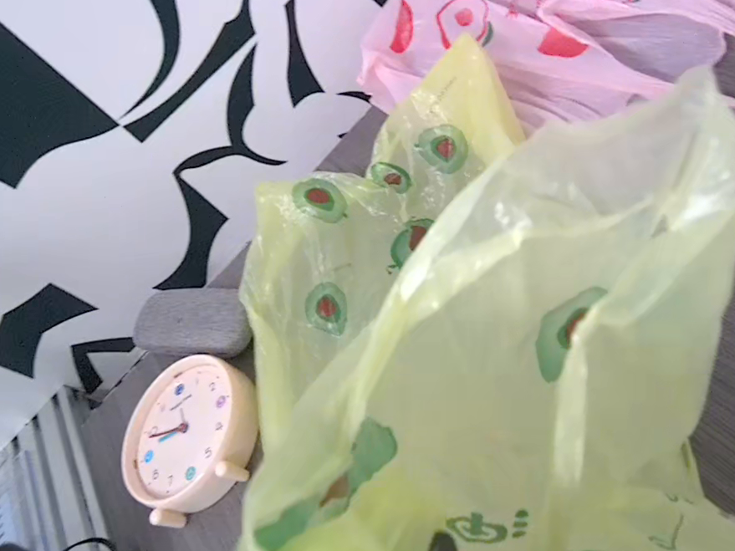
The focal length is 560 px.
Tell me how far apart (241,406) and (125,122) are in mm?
295

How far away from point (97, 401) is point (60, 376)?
5.4cm

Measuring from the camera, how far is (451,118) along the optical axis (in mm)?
495

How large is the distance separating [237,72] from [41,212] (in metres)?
0.23

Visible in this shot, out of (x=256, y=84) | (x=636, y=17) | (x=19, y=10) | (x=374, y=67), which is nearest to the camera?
(x=636, y=17)

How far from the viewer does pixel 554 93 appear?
48.9 centimetres

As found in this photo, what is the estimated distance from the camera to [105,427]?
636 millimetres

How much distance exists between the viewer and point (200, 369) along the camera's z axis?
557 mm

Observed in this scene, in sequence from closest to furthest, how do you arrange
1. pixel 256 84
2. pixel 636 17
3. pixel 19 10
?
1. pixel 636 17
2. pixel 19 10
3. pixel 256 84

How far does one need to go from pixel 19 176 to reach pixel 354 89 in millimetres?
365

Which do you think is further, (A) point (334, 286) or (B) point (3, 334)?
(B) point (3, 334)

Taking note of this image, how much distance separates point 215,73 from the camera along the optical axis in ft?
2.02

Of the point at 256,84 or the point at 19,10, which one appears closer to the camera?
the point at 19,10

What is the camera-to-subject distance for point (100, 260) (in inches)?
25.67

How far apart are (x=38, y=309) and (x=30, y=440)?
144 millimetres

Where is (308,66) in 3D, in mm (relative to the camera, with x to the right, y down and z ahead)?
(-67, -232, 666)

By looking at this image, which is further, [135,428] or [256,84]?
[256,84]

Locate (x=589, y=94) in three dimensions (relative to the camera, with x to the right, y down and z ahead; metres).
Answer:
(0.198, -0.150, 0.470)

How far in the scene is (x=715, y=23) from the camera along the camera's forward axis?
429 millimetres

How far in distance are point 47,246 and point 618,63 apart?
0.58m

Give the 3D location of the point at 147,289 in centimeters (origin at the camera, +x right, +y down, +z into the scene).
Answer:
(-25.2, 1.3, 70.0)

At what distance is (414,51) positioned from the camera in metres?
0.59

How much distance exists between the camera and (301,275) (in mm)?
528
